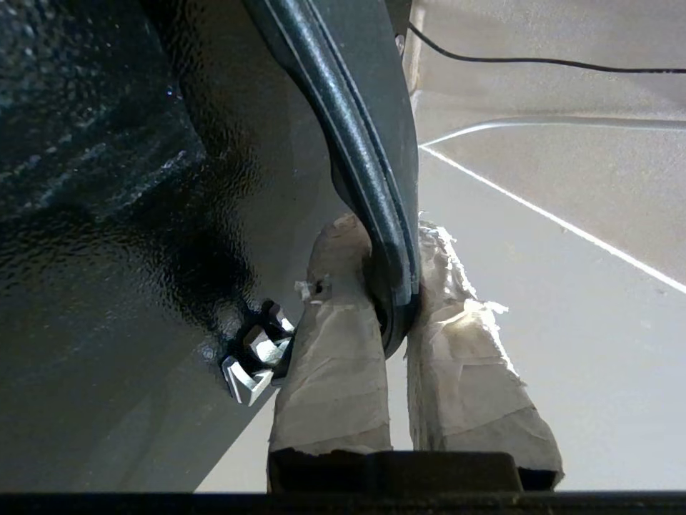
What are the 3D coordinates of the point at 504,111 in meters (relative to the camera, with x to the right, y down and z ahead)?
(0.137, -0.124, 0.391)

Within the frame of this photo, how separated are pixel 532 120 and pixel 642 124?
82 mm

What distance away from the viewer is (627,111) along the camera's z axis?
325 mm

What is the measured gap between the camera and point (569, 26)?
0.299 metres

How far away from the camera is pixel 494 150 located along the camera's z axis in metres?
0.439

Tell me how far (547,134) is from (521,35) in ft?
0.307

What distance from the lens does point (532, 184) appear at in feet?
1.475

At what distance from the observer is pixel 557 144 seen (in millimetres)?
388

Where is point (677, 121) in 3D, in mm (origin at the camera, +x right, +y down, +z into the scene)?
(228, -93, 311)

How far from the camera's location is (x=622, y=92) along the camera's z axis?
0.316 meters

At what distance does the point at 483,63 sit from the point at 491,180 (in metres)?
0.147

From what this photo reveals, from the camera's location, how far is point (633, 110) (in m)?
0.322

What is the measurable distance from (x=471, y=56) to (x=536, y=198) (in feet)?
0.557

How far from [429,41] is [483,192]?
18.6cm

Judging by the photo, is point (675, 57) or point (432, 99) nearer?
point (675, 57)

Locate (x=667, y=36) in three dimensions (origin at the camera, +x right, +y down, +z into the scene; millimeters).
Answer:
(194, -131, 271)

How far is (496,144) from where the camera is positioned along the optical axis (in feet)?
1.407

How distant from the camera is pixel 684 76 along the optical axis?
0.284 metres

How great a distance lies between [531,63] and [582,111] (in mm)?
54
